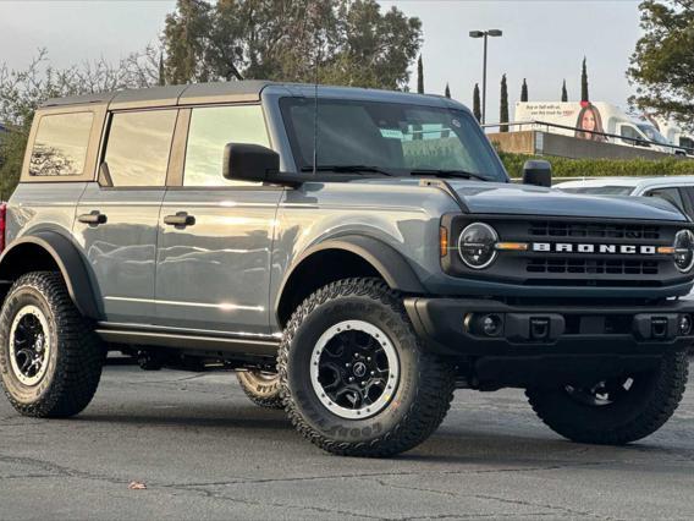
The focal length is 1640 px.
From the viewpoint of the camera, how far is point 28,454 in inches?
333

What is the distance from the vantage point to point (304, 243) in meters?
8.66

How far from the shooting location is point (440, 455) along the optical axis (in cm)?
866

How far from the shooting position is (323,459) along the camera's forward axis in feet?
27.5

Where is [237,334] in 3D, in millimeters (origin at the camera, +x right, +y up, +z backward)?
(-606, -410, -9084)

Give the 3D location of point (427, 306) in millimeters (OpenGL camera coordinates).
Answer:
(388, -222, -7958)

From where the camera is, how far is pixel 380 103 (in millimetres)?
9673

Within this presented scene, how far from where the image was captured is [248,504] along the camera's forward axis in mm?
6897

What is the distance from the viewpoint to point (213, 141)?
961 cm

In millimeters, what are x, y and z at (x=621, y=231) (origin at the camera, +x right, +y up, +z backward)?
(1438, 151, -8598)

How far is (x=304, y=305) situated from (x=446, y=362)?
85 centimetres

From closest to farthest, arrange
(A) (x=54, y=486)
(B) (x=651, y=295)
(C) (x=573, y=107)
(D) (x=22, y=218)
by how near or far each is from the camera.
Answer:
1. (A) (x=54, y=486)
2. (B) (x=651, y=295)
3. (D) (x=22, y=218)
4. (C) (x=573, y=107)

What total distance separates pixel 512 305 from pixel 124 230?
2691 mm

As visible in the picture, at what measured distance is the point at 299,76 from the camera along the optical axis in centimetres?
5609

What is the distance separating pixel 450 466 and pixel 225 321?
65.1 inches

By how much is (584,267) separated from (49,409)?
11.6ft

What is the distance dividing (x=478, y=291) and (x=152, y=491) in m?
1.94

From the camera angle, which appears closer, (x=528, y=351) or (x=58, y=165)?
(x=528, y=351)

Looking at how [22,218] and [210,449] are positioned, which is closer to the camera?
[210,449]

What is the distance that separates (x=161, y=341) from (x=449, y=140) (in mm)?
2096

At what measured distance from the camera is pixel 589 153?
208 ft

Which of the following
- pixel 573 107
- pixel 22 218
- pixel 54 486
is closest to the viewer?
pixel 54 486

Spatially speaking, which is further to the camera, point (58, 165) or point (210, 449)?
point (58, 165)
